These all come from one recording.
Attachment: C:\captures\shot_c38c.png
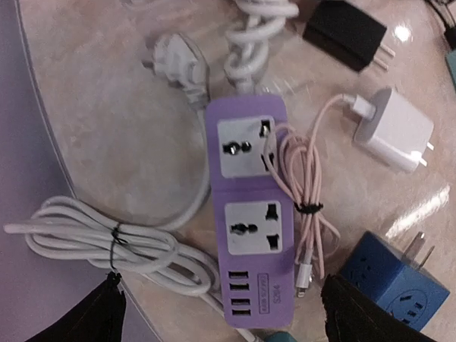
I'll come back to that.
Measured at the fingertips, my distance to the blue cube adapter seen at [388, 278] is 10.5 centimetres.
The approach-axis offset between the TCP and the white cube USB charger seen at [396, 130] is 7.3 centimetres.
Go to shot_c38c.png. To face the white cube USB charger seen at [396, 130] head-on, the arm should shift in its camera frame up.
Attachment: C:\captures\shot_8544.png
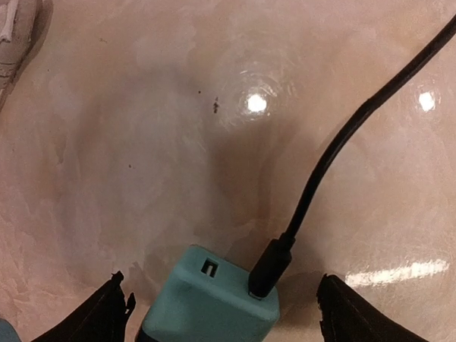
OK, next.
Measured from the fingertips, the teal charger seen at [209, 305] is 1.9 centimetres away.
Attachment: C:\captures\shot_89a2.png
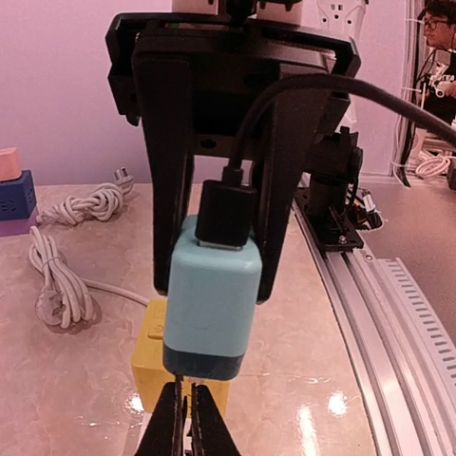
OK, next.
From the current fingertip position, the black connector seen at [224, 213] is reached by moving 1.1 centimetres to the right, 5.1 centimetres up and 2.1 centimetres forward.
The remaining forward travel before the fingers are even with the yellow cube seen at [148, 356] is 7.2 centimetres.
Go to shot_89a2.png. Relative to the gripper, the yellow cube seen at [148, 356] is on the left.
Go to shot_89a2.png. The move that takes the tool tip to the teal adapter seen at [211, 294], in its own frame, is 0.7 centimetres to the right, 3.1 centimetres up and 1.1 centimetres forward.
